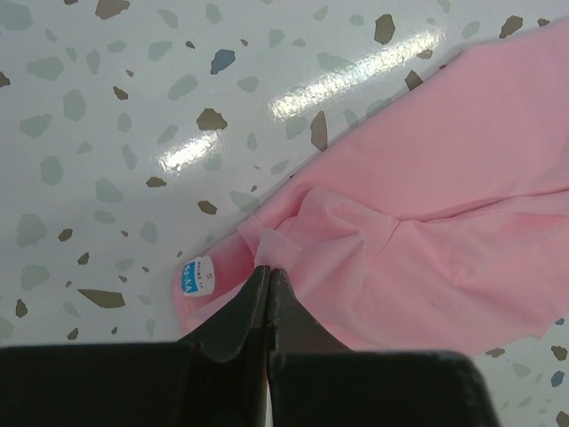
Question: From this vantage point, how far off is the small white label at (198, 275), in inches? Use a full sentence.
Answer: The small white label at (198, 275) is at a depth of 8.7 in.

Question: Wider than 2 in? I mean the small white label at (198, 275).
Answer: No

